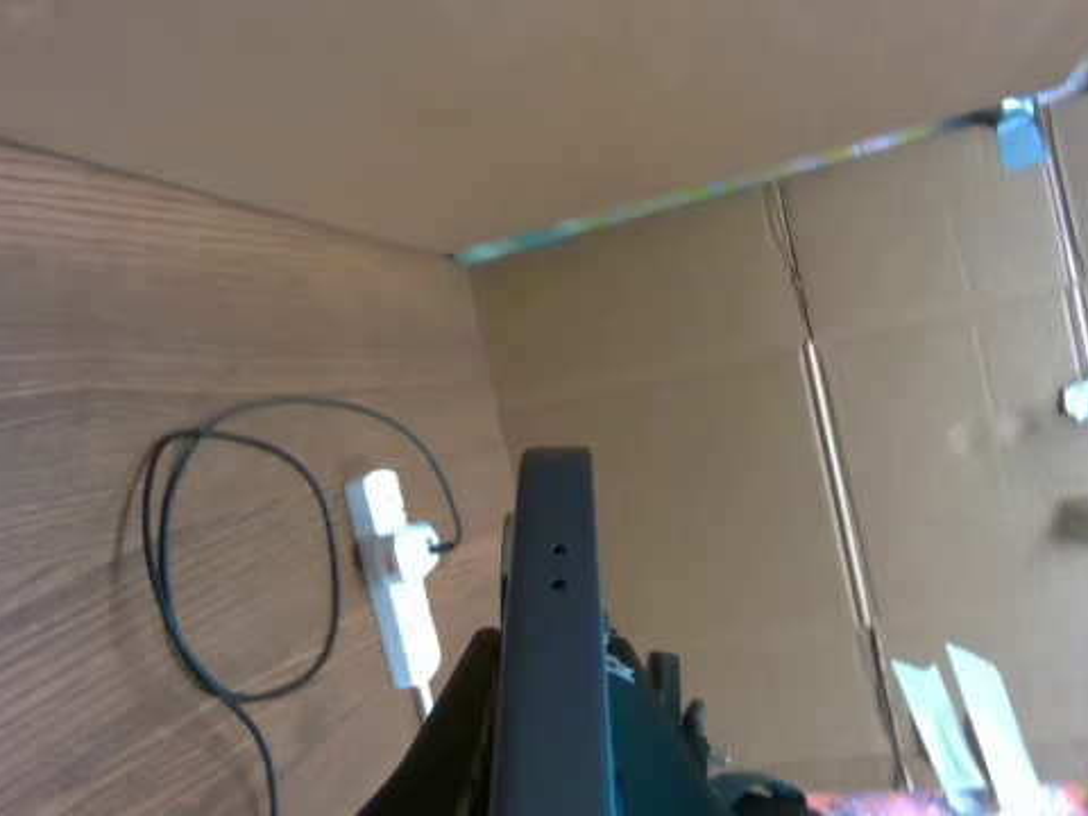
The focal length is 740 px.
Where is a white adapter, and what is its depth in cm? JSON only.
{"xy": [393, 542], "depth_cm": 67.2}
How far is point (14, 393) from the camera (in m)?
0.42
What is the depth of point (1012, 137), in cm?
86.4
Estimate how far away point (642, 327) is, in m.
1.01
